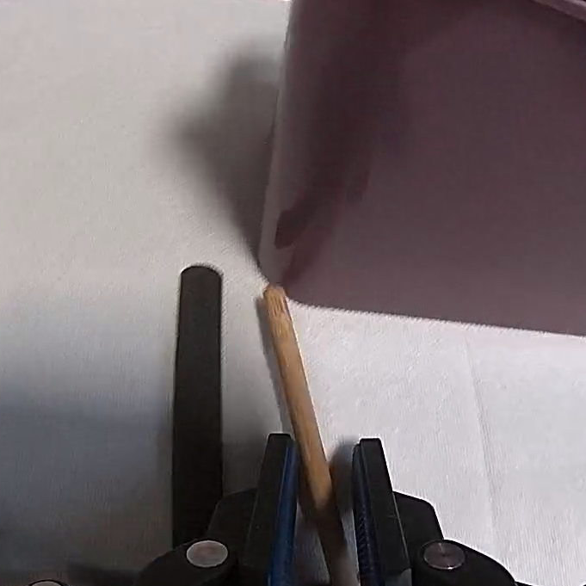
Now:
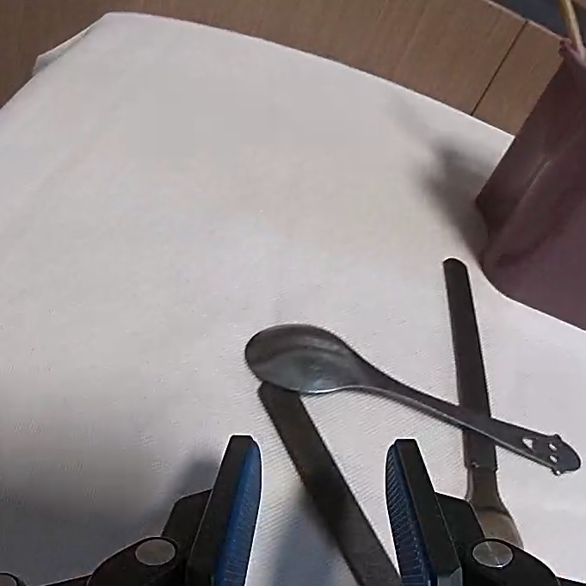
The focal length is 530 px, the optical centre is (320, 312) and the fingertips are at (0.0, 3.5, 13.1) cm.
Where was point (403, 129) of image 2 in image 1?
[167, 58]
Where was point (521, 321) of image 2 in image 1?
[321, 343]
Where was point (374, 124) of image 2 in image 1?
[123, 65]
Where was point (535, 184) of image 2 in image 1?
[283, 93]
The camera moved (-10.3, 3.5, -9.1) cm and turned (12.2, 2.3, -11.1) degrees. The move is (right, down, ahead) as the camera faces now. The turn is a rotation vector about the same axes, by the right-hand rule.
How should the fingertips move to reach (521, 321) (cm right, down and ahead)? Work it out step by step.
Match in image 1: (321, 343)
Lens distortion: small
Corrected for the turn = (321, 343) rotated by (-12.2, -2.3, 11.1) degrees = (282, 456)
Parallax in x = 282 - 521 = -239 px
Pixels from centre = 282 - 320 = -38 px
Depth = (focal length * move right - pixels from centre * move ahead) / parallax = (530 * (-10.3) - (-38) * (-9.1)) / (-239) = (-5459 - 345.8) / (-239) = -5804.8 / (-239) = 24.3 cm
Right of the camera ~ 9.7 cm
Down from the camera ~ 0.4 cm
Offset = (right, down, depth) - fingertips = (9.7, 0.4, 24.3) - (0.0, 3.5, 13.1) = (9.7, -3.1, 11.2) cm
Would the fingertips close on that exact spot? no
